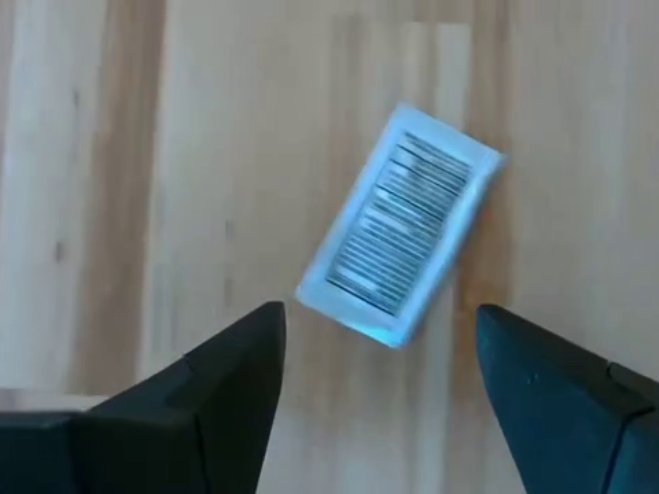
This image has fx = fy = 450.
lens-to-spot at pixel (8, 238) distance: 0.128 meters.
depth reading for the spot at pixel (530, 275): 0.123 meters.
packet (x, y): (401, 225)
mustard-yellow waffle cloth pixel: Not in frame.
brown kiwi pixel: No brown kiwi in view.
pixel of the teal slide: No teal slide in view.
